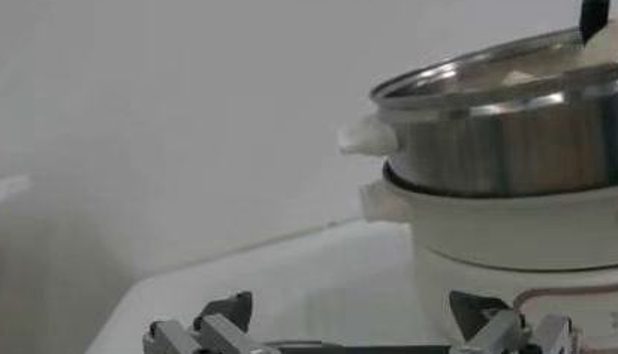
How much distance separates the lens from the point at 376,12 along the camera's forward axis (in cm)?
69.8

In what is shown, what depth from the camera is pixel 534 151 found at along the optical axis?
0.291 metres

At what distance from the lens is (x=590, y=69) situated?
26.8 cm

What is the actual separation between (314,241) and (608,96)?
511 millimetres

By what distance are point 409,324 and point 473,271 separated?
0.445 ft

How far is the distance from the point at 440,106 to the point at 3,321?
0.802m

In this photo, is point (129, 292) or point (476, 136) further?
point (129, 292)

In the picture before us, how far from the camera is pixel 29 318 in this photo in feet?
2.626

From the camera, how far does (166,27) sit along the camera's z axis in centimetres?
69.8

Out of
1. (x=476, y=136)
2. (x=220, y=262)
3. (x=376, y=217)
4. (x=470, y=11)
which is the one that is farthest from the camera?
(x=220, y=262)

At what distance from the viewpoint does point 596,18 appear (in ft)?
1.390

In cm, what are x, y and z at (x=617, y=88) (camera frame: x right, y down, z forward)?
(17.1, -4.9, 26.5)

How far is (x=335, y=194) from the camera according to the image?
2.514ft

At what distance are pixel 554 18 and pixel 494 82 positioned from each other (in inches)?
10.39

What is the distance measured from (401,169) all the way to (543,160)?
123 mm

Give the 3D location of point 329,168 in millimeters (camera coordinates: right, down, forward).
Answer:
(33, -13, 755)

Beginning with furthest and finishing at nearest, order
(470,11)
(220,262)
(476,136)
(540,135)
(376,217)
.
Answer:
(220,262) > (470,11) > (376,217) > (476,136) > (540,135)

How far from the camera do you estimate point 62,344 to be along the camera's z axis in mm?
814

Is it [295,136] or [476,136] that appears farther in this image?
[295,136]

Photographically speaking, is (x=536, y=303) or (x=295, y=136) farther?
(x=295, y=136)

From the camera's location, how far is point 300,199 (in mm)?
767

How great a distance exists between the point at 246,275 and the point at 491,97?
477 mm

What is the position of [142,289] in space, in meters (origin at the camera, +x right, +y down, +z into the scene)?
(-0.246, 0.167, 0.735)
